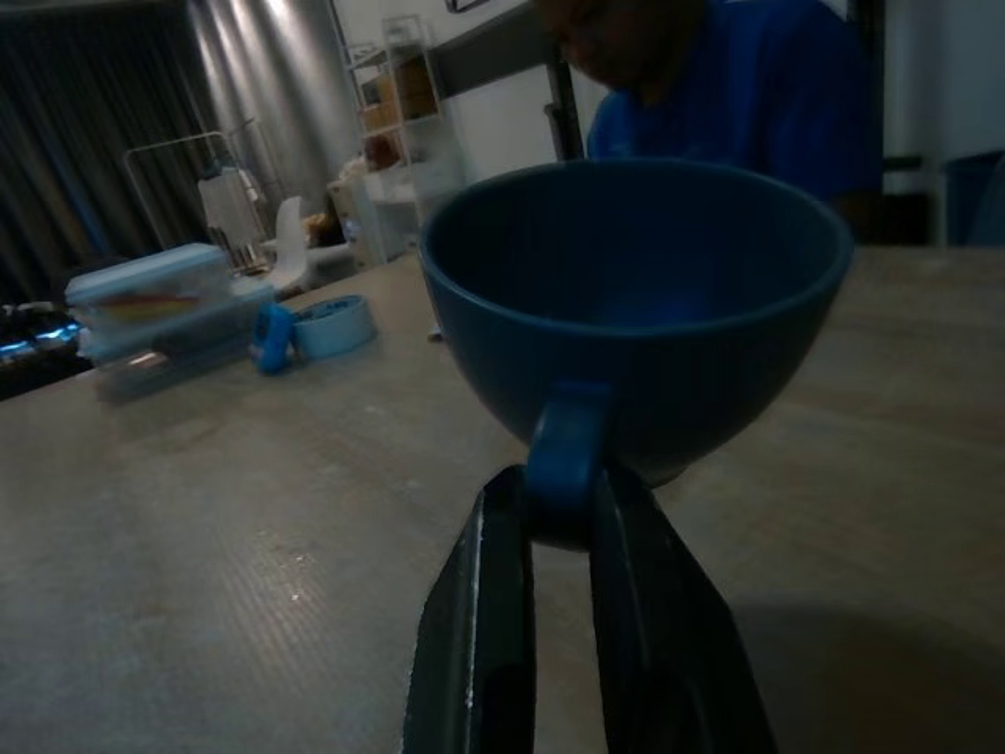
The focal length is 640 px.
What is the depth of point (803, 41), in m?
0.703
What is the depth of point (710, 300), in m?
0.187
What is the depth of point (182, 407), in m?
0.623
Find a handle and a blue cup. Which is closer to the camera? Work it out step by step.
Handle: pixel (570, 435), depth ≈ 10.4 cm
Blue cup: pixel (630, 307), depth ≈ 19.8 cm
Compare the depths: 10.4 < 19.8
Answer: handle
